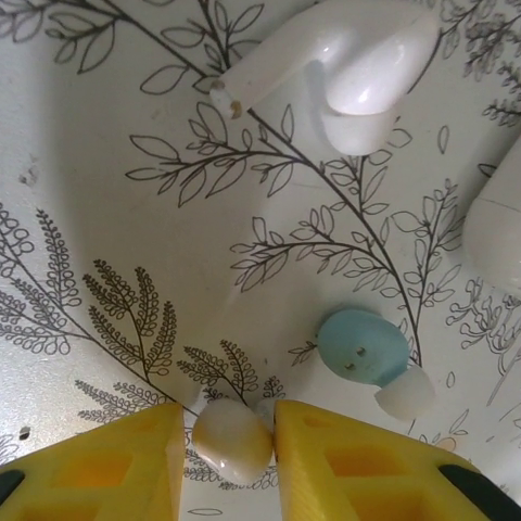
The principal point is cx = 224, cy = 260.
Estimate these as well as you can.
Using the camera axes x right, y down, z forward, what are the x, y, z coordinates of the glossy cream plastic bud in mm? 1, 36, 87
